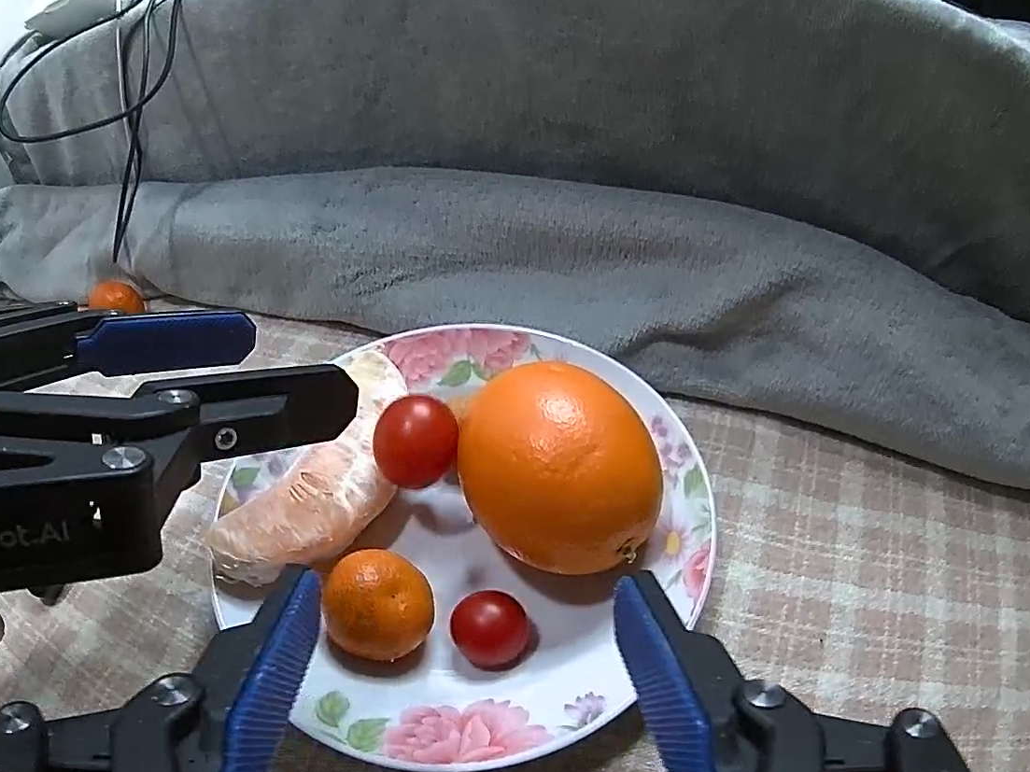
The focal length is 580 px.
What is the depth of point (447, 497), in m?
0.23
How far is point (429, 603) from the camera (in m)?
0.18
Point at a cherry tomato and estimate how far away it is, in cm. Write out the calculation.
Location: (490, 629)
Edges: (462, 654), (521, 605)
Size in pixels = sqrt((521 - 462)**2 + (654 - 605)**2) = 77 px
True size ~ 2.4 cm
Depth = focal length * true size / size in pixels = 580 * 2.4 / 77 = 18.1 cm
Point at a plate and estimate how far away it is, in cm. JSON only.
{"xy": [458, 738], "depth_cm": 14.8}
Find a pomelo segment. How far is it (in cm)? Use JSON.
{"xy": [308, 515], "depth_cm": 19.3}
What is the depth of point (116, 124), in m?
0.32
